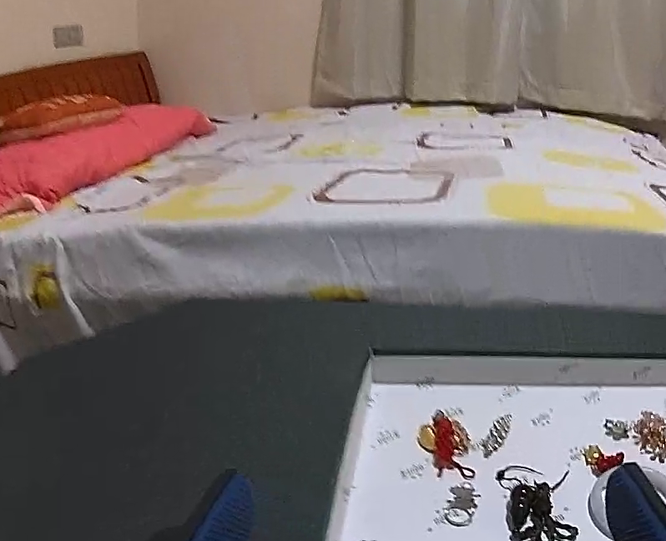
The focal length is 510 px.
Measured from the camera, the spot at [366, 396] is 42.0 centimetres away.
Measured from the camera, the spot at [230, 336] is 57.6 centimetres away.
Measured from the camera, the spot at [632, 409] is 36.5 centimetres away.
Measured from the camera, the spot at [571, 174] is 83.6 centimetres away.
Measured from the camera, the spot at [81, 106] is 133.3 centimetres away.
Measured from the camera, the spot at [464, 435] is 36.5 centimetres away.
